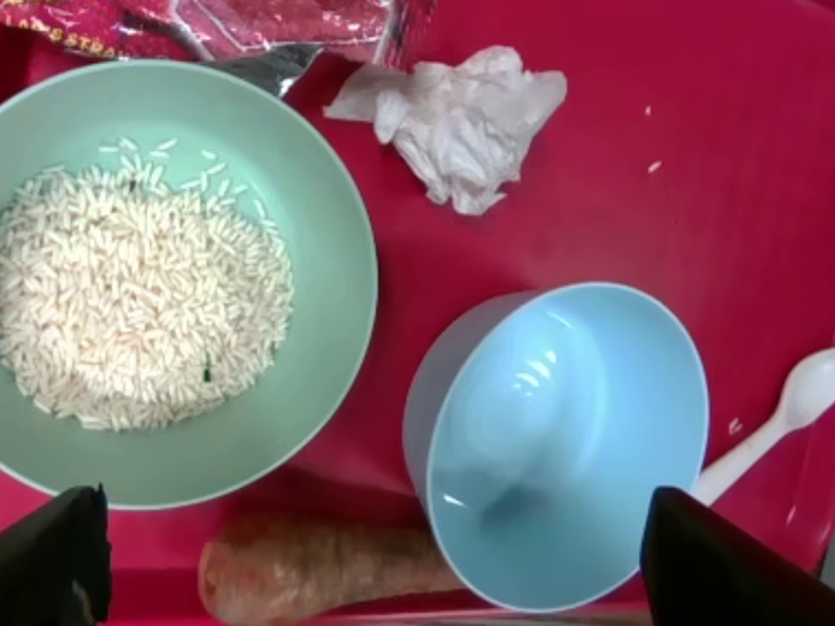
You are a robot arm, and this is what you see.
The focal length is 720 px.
Suppose two copies of the pale blue bowl at x=559, y=392 slid sideways at the same speed in opposite directions. Which way, left or right, is the one that exits the photo first going? Answer: right
Which way should the pale blue bowl at x=559, y=392 slide to reach the nearer side edge of the photo, left or right? Answer: right
